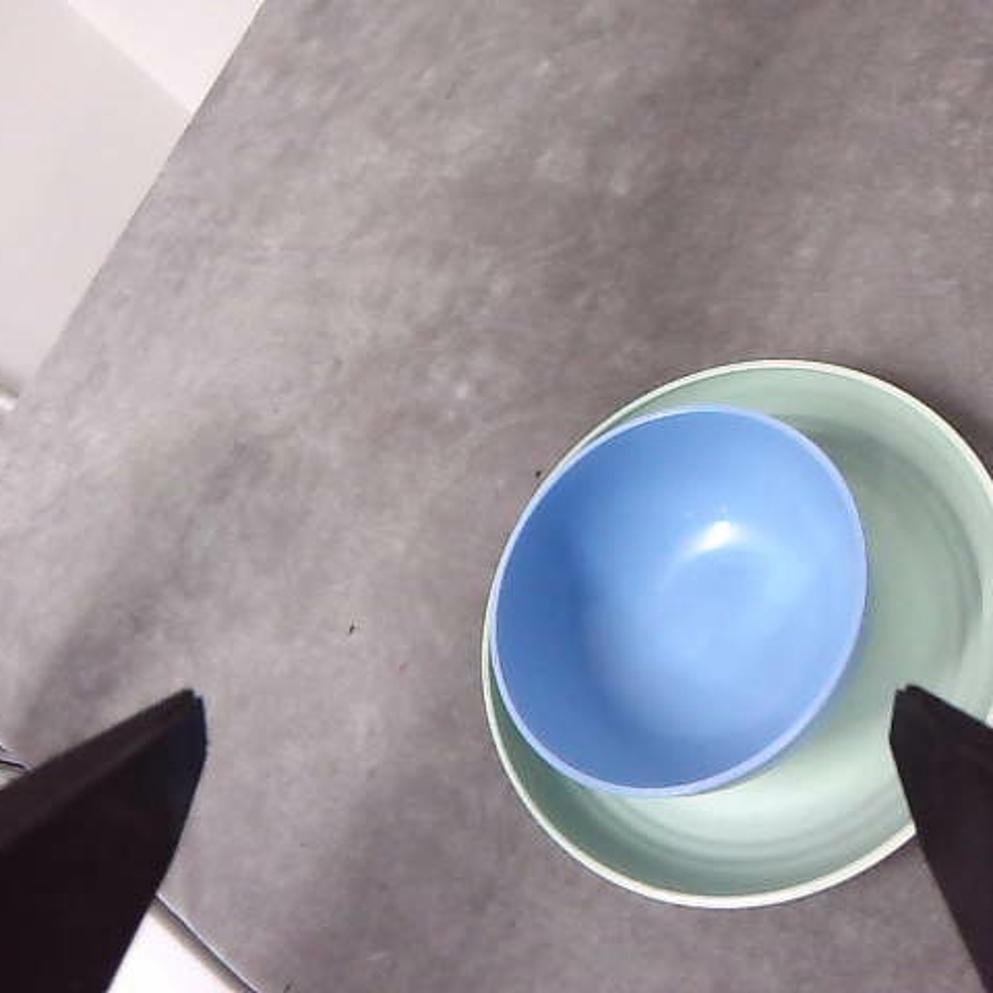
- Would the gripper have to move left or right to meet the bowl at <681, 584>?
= right
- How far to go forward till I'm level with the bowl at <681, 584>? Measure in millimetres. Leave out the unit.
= 225
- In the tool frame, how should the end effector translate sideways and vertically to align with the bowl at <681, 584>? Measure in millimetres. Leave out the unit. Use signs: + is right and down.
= [52, 94]
